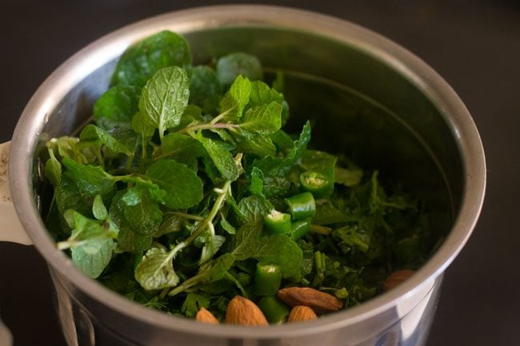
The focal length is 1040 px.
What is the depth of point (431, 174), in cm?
32.9
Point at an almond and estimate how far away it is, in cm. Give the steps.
Position in the image: (310, 299)
Opposite edges: (278, 292), (342, 306)
Apparent size = √((342 − 278)² + (306 − 292)²) = 66 px
True size ≈ 1.9 cm
Depth = focal length × true size ÷ apparent size = 1040 × 1.9 ÷ 66 = 29.9 cm
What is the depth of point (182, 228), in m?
0.295
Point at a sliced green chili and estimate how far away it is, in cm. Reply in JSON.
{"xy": [302, 205], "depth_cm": 30.7}
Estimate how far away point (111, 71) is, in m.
0.326
